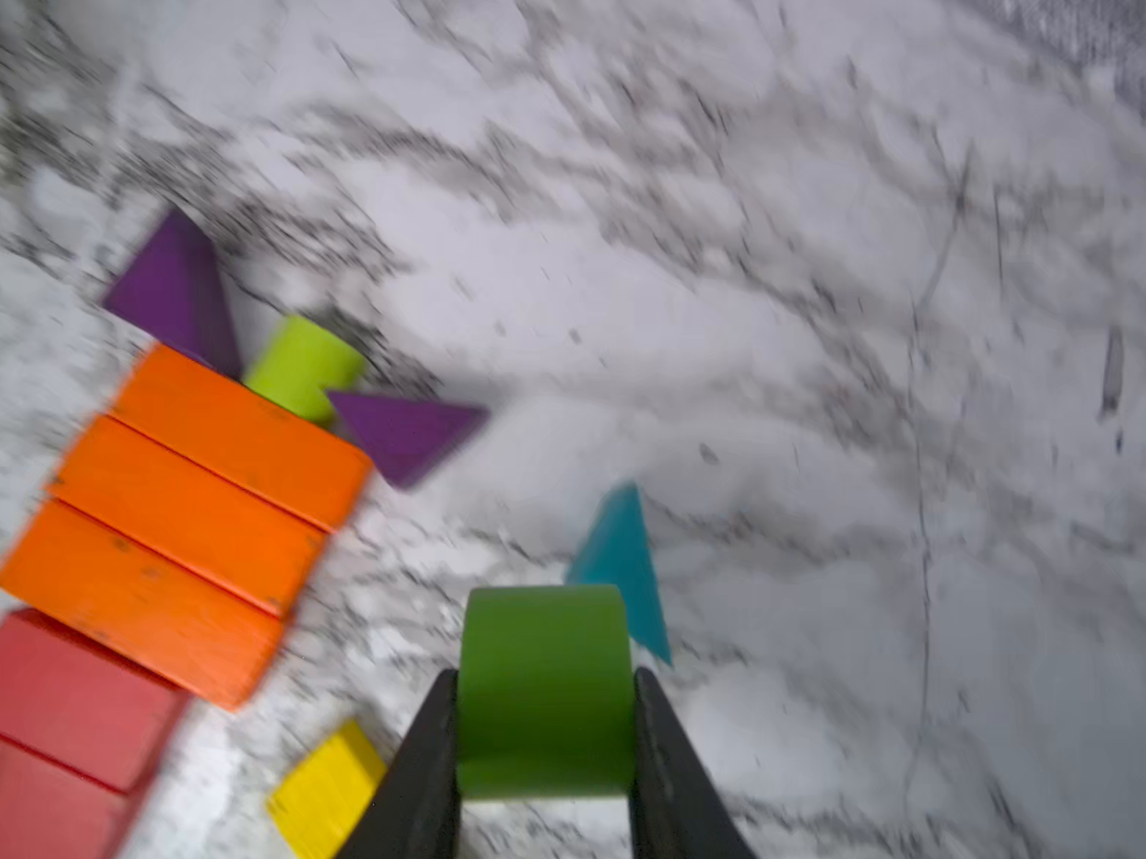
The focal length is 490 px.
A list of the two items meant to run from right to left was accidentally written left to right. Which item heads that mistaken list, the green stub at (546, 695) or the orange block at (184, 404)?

The orange block.

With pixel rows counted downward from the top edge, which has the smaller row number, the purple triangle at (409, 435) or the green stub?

The purple triangle.

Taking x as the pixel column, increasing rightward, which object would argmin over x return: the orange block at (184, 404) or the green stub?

The orange block.

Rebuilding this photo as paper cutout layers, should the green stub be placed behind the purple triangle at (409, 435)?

No.

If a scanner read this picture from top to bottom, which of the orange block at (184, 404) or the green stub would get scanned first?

The orange block.

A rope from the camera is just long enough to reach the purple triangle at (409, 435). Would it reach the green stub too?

Yes.

